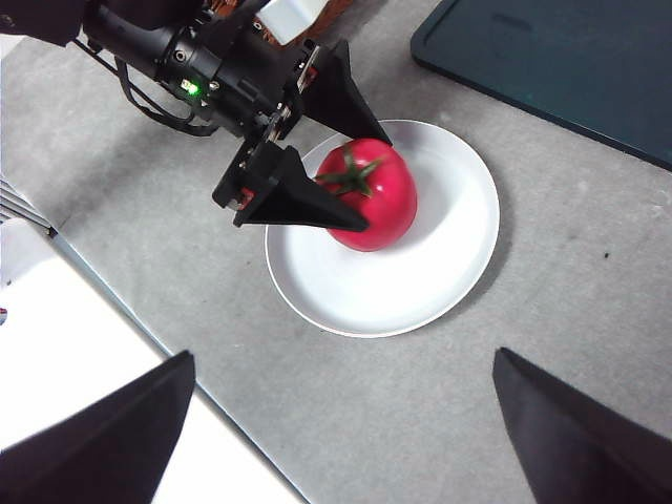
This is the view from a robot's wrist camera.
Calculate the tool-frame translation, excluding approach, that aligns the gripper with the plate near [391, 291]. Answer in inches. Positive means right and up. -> +1.4, -3.4
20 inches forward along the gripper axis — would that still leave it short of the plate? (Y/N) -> N
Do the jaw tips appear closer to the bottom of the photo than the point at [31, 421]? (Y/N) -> N
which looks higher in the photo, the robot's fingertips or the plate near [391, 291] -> the plate near [391, 291]
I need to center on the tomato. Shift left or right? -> right
